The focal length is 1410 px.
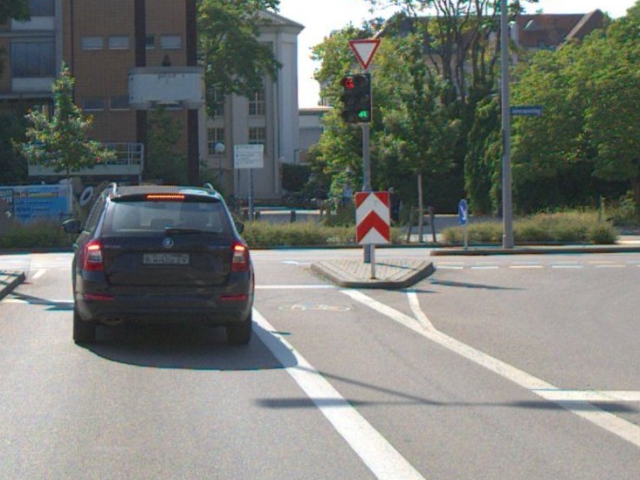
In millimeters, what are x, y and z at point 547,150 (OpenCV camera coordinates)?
(8583, -3267, 54619)

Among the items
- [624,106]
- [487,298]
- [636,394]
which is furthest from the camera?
[624,106]

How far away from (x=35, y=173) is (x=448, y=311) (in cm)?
4373

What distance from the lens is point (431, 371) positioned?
11.9m

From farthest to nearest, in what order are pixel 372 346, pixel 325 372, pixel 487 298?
pixel 487 298 > pixel 372 346 > pixel 325 372

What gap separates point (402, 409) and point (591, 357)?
3680mm

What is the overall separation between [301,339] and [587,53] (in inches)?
1623

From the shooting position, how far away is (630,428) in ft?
30.2

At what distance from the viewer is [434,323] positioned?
15788 mm

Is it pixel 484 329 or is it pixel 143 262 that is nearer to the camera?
pixel 143 262

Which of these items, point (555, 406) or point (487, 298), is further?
point (487, 298)

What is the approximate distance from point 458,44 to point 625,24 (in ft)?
79.8

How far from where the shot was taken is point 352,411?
9614mm

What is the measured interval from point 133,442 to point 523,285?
1362cm

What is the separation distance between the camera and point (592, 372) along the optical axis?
39.3 ft

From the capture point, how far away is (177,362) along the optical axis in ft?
39.4

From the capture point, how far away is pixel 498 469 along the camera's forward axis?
7.82 metres

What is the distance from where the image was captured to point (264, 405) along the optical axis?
983cm

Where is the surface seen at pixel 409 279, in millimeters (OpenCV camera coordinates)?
(1363, 570, 21936)

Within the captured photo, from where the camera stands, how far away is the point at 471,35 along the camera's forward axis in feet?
248

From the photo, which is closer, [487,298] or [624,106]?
[487,298]

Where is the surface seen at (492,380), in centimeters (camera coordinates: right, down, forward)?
(135, 105, 1136)

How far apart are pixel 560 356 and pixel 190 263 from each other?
341 centimetres
